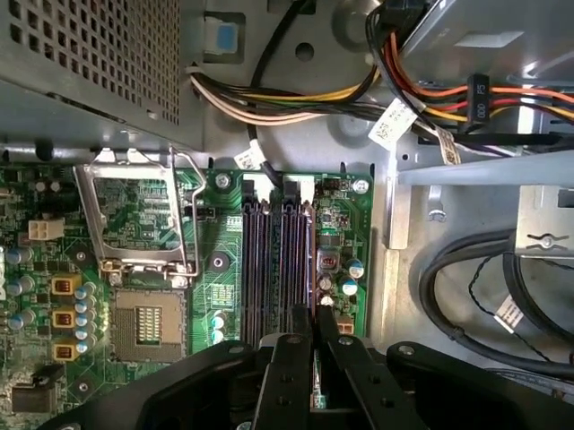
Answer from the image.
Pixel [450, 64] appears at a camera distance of 146 millimeters.
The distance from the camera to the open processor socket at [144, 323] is 193 millimeters.
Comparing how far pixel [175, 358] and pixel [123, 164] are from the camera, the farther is pixel [175, 358].
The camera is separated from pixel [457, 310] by 207 millimeters.
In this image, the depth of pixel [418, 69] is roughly 153 millimeters.
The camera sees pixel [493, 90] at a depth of 160 millimeters.
